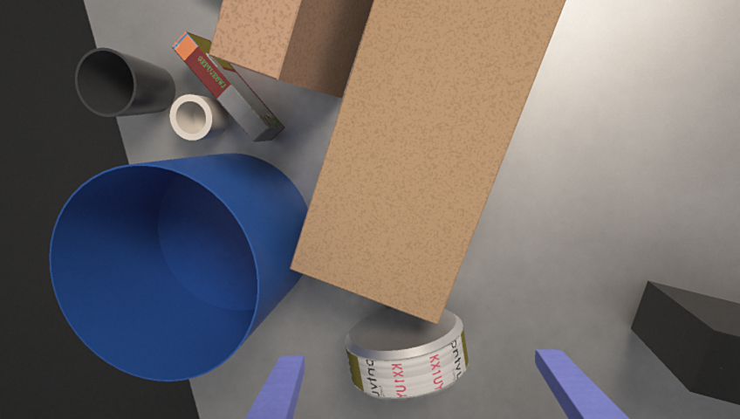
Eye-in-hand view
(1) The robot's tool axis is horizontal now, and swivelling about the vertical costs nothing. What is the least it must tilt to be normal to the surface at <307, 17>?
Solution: 0°
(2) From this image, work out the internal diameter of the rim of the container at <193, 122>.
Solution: 2.4 centimetres
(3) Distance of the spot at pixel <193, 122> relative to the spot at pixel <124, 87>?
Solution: 6.0 centimetres
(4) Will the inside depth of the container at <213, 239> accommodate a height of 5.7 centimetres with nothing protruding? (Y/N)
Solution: Y
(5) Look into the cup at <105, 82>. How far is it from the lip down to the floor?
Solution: 5.3 centimetres
